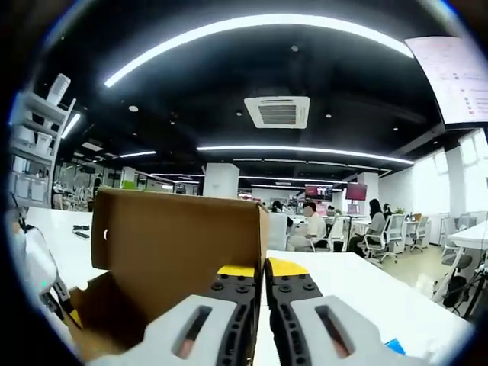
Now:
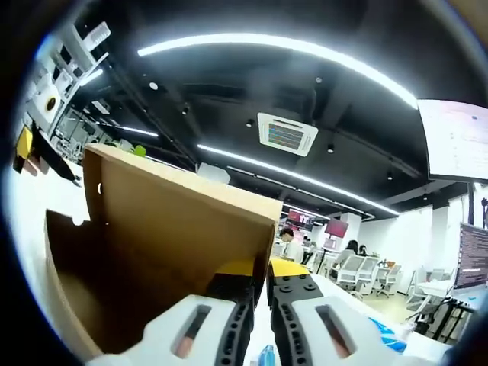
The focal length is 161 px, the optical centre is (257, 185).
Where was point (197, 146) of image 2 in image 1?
[198, 149]
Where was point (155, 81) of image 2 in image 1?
[133, 104]
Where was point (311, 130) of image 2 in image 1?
[302, 100]
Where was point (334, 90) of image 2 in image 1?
[314, 54]
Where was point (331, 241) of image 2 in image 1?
[354, 206]
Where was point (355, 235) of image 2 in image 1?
[376, 193]
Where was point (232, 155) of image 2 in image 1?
[234, 147]
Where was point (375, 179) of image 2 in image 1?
[381, 133]
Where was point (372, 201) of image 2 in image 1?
[384, 156]
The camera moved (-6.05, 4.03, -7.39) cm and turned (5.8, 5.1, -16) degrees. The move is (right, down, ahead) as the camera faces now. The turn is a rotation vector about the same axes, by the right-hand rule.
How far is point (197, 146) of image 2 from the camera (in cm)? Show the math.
Same point in image 1: (198, 149)
Lens distortion: small
Without the rotation = (198, 149) rotated by (-5.8, -5.1, 16) degrees = (193, 148)
Parallax in x = 193 - 197 = -4 px, too small to triangulate
Estimated depth ~ 419.0 cm
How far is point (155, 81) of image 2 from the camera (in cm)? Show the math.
Same point in image 1: (133, 104)
Lens distortion: too large to triangulate
Estimated depth ~ 209.7 cm
